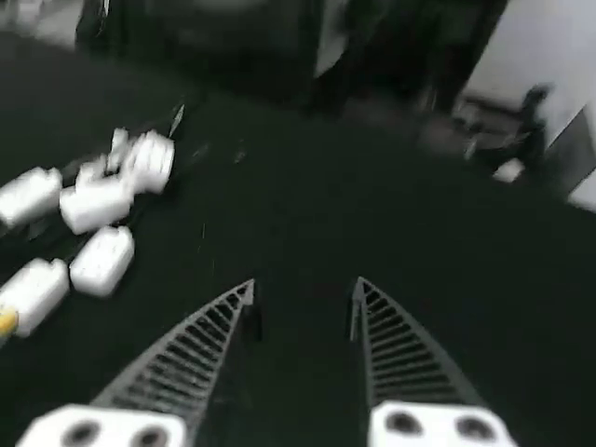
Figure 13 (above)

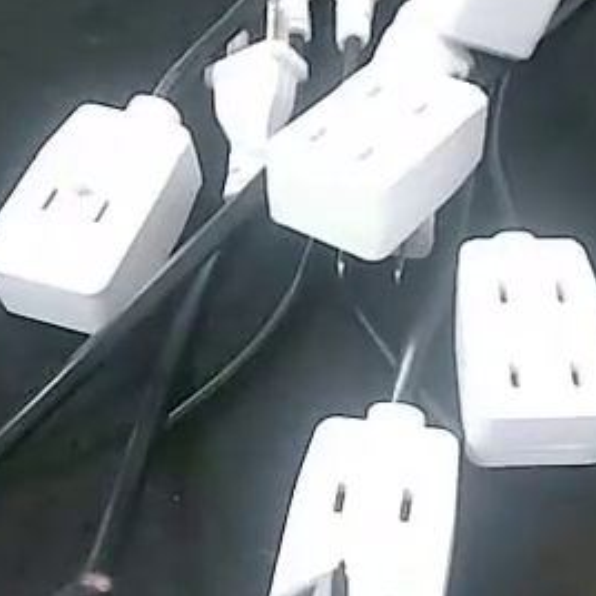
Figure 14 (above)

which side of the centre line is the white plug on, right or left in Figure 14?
right
